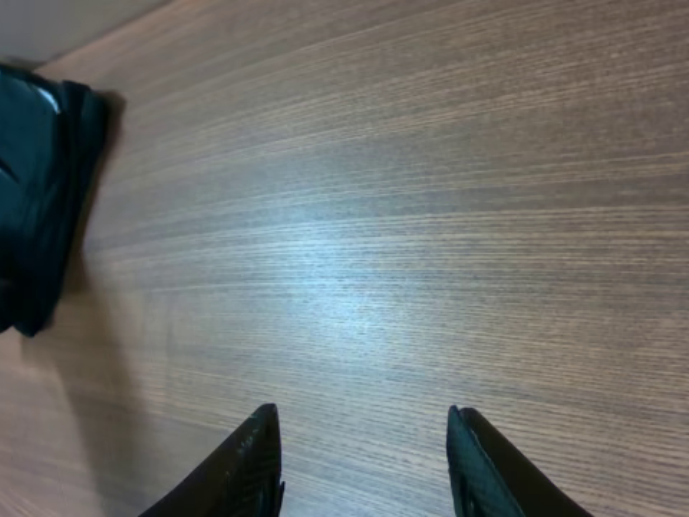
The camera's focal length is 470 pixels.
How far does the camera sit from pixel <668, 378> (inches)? 7.9 in
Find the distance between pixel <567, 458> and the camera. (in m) 0.220 m
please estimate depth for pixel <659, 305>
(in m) 0.205 m
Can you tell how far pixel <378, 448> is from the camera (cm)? 27.8 cm
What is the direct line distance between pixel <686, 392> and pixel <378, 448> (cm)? 16.4 cm
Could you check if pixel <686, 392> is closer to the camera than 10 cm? no
